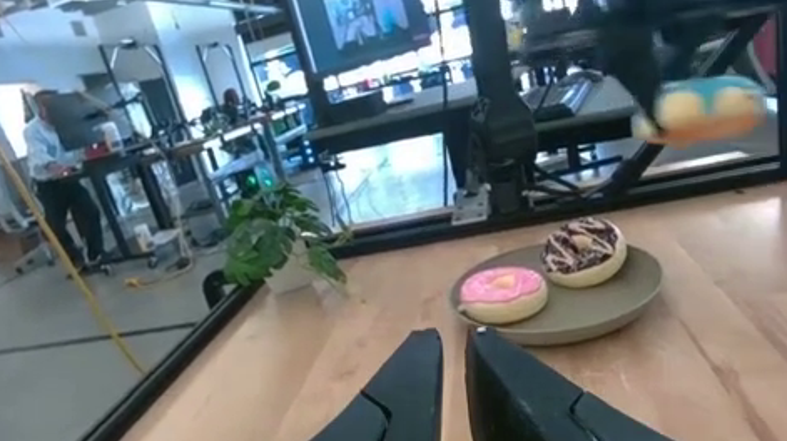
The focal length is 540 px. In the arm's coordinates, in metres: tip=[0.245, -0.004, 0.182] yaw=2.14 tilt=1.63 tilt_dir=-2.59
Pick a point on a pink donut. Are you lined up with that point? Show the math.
Pink donut: pixel (503, 289)
Going straight down, the gripper lands: below the image
Gap right in the image ≈ 0.057 m
Gap up in the image ≈ 0.372 m
Image right, in the arm's axes = (cos(yaw), sin(yaw)) = (cos(2.14), sin(2.14)) = (-0.539, 0.842)
Image up, in the arm's axes = (-sin(yaw), cos(yaw)) = (-0.842, -0.539)
Move = gap right · image right + gap up · image up = 0.057 · (-0.539, 0.842) + 0.372 · (-0.842, -0.539) = (-0.344, -0.153) m
New position = tip + move = (0.245, -0.004) + (-0.344, -0.153) = (-0.099, -0.157) m
Distance to move = √((-0.344)² + (-0.153)²) = 0.376 m
Lined up (within 0.02 m)? 0.376 ≥ 0.02, so no
